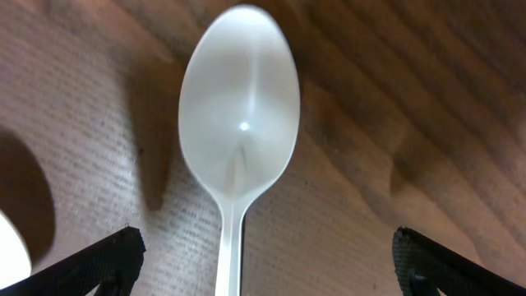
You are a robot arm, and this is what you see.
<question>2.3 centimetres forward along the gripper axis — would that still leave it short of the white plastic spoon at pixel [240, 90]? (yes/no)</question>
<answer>No</answer>
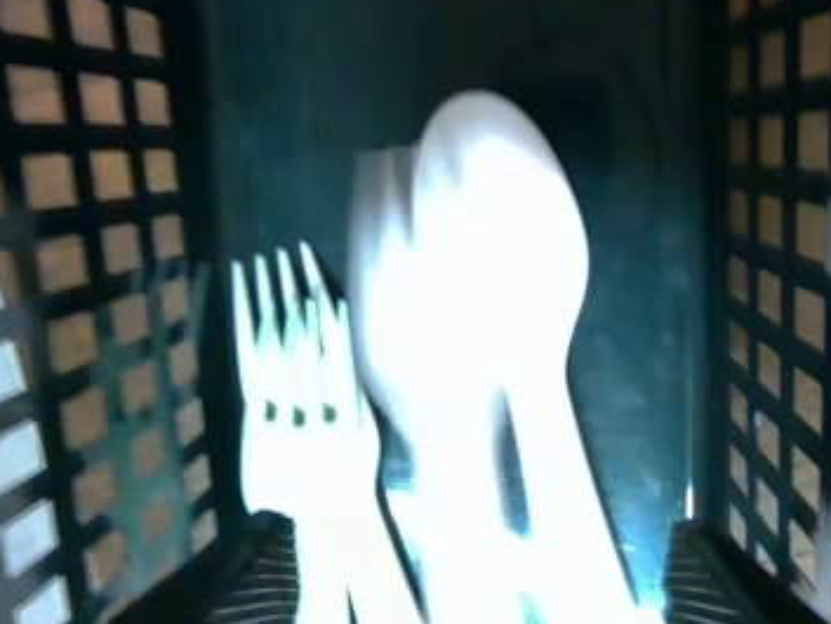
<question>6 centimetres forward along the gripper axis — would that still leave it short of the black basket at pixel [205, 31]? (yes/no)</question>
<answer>Yes</answer>
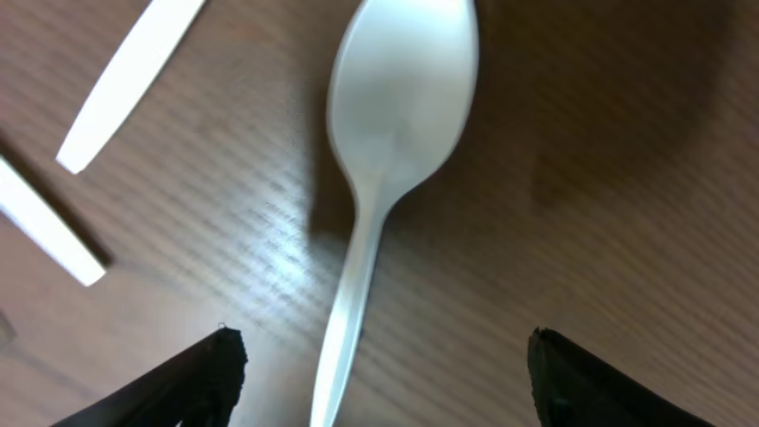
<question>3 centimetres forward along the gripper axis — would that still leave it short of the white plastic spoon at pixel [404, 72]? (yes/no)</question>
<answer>Yes</answer>
